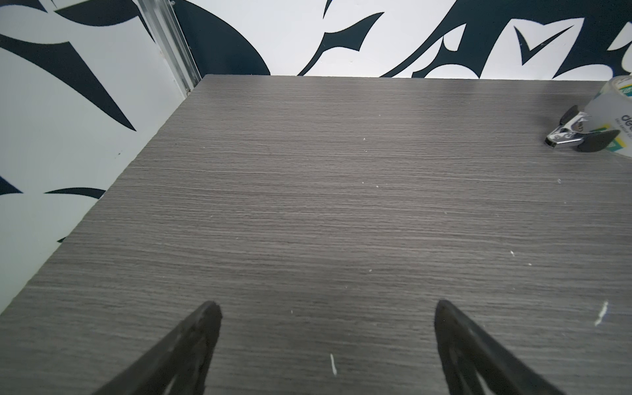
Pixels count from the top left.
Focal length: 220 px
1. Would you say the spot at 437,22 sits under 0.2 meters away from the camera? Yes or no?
No.
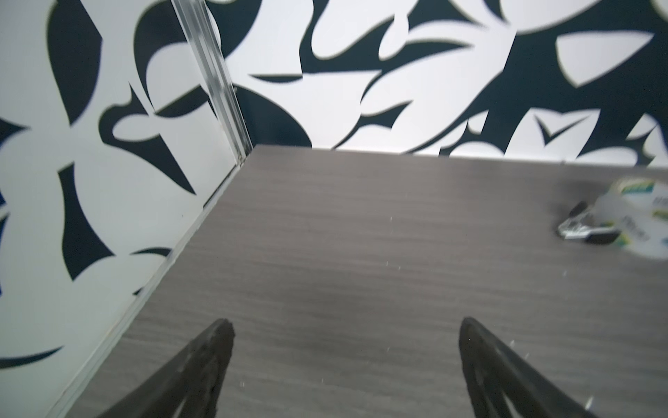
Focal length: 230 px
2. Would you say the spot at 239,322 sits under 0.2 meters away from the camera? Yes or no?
No.
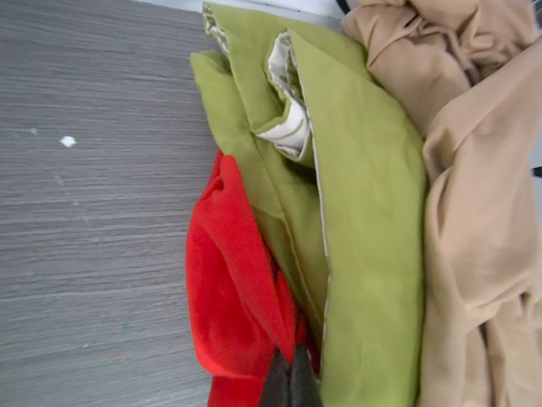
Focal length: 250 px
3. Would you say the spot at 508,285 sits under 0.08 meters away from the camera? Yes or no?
No.
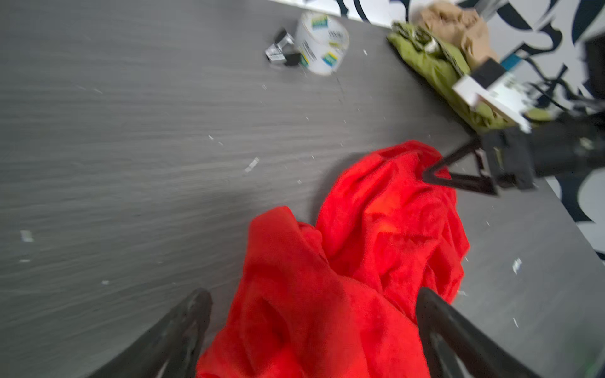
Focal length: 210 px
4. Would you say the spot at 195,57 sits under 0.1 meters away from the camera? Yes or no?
No.
